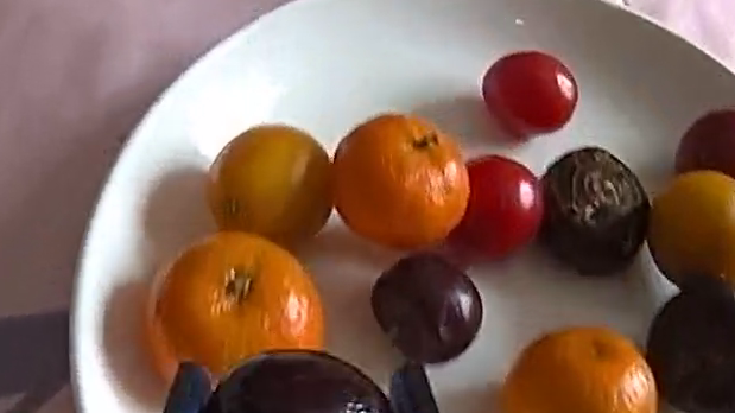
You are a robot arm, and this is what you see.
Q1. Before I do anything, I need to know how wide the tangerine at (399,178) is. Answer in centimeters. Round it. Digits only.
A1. 4

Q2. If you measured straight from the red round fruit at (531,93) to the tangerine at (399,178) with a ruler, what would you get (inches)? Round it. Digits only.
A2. 3

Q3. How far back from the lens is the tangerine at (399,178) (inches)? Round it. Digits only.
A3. 7

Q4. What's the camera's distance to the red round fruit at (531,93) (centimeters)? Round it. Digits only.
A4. 23

